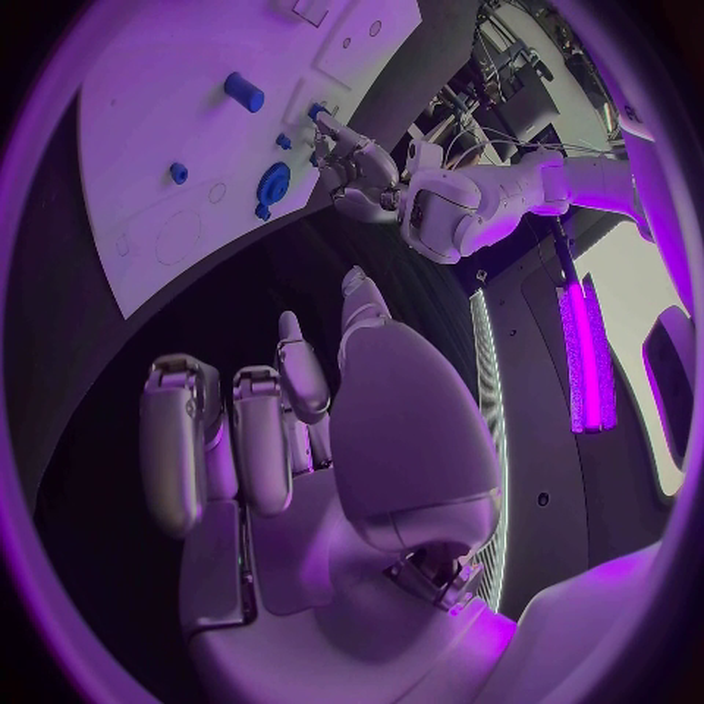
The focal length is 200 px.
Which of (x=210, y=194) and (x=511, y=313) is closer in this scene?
(x=210, y=194)

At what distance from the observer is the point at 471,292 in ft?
7.856

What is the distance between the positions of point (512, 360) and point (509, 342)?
193 mm

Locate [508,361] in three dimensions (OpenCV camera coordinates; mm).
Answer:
(1418, 68, 1391)

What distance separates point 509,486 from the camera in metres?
0.876

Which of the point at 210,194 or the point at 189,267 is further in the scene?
the point at 189,267

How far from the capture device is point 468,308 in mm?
2234

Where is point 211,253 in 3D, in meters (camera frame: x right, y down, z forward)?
(-0.208, -0.122, 0.247)

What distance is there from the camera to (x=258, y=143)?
0.171m

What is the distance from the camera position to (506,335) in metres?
1.543

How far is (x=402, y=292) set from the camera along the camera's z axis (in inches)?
46.46

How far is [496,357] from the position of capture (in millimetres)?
1530

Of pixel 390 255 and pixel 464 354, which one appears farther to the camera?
pixel 464 354

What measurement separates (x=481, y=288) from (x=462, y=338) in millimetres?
1174

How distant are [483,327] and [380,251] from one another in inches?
59.95

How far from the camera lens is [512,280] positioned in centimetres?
182.5

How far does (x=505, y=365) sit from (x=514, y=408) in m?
0.382

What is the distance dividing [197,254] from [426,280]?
1625mm

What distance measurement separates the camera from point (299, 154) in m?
0.251

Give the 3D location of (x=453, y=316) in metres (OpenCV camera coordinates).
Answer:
(1.021, -0.274, 1.707)

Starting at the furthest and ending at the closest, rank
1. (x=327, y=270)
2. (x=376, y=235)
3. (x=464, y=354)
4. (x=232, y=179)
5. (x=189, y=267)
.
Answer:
(x=464, y=354) → (x=376, y=235) → (x=327, y=270) → (x=189, y=267) → (x=232, y=179)

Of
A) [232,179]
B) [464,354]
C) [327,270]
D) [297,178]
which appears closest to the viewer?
[232,179]

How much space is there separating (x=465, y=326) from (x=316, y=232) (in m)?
1.776
